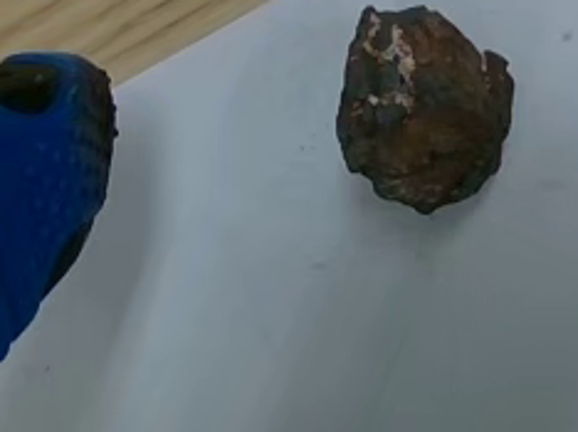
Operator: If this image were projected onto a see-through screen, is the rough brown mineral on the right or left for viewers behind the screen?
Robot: left
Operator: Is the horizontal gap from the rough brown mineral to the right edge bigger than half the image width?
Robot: no
